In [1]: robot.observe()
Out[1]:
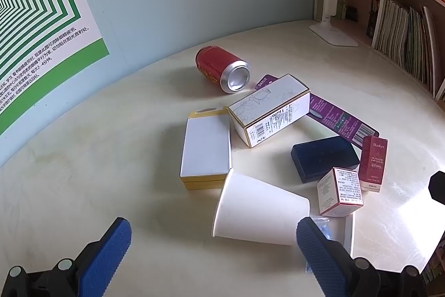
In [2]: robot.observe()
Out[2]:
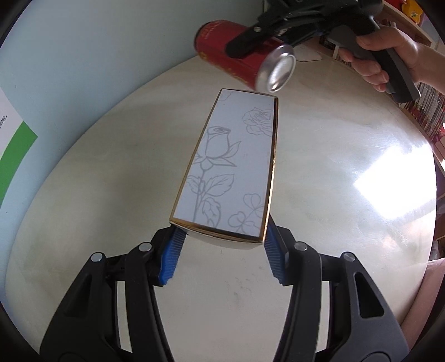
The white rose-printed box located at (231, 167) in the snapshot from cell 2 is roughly 0.046 m across.
